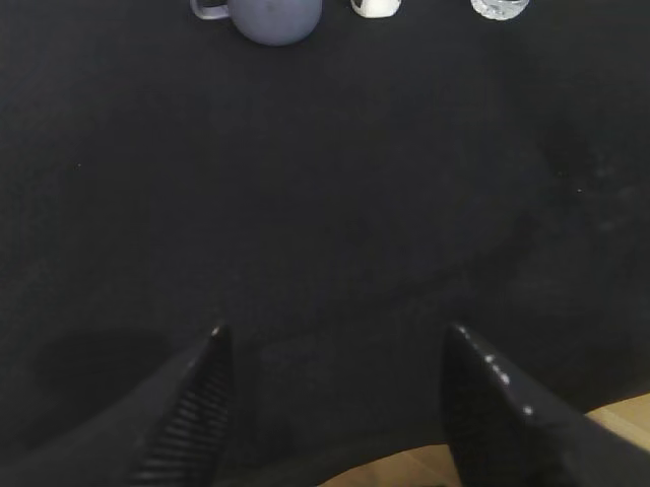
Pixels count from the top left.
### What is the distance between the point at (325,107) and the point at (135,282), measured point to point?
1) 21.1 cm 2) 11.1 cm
1

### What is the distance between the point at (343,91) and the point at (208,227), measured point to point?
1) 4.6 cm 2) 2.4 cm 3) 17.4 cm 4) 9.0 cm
3

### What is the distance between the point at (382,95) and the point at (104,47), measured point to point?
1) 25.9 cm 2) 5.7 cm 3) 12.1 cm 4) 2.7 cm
1

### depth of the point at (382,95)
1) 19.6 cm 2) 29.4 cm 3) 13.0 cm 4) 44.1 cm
4

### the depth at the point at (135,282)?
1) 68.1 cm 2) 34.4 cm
2

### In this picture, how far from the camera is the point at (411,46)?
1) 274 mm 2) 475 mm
2

